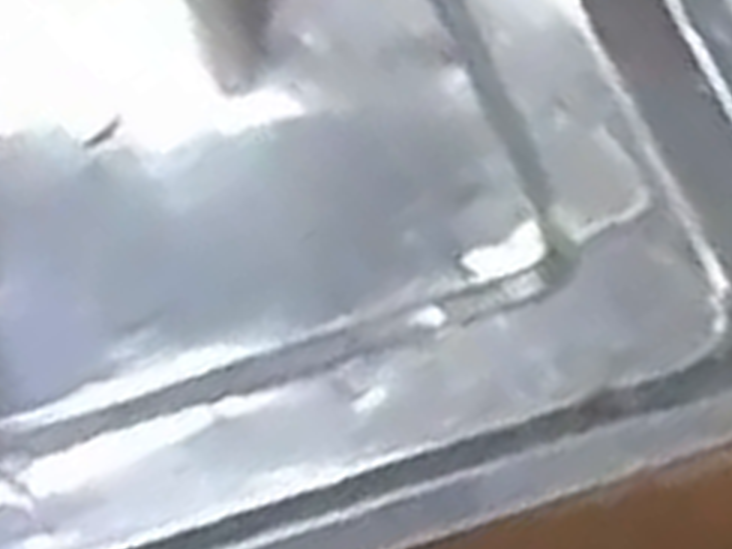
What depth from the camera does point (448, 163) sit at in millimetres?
552

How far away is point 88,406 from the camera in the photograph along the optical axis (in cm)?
51.4

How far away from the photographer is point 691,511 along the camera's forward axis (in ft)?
2.267

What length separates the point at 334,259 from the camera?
53.9 cm

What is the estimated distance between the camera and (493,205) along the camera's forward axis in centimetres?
54.7

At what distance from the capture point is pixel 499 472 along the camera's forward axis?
500 millimetres

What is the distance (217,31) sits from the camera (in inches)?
23.90
